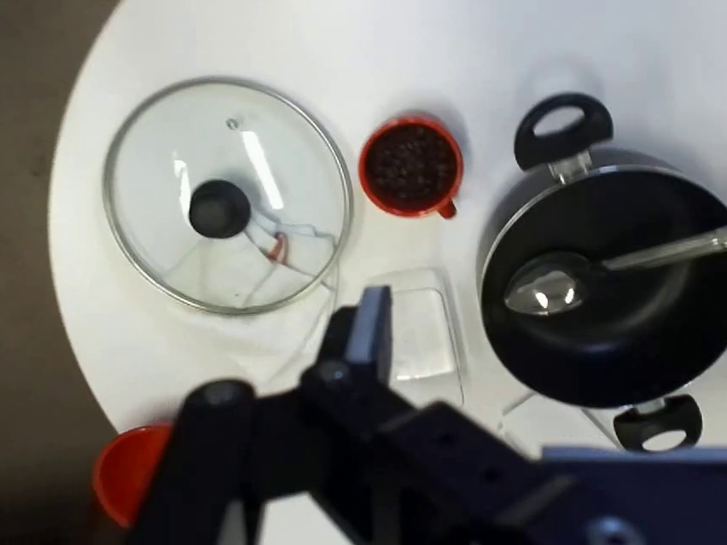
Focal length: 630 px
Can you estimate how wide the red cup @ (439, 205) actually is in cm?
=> 9.5cm.
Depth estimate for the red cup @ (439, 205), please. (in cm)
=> 55.7cm.
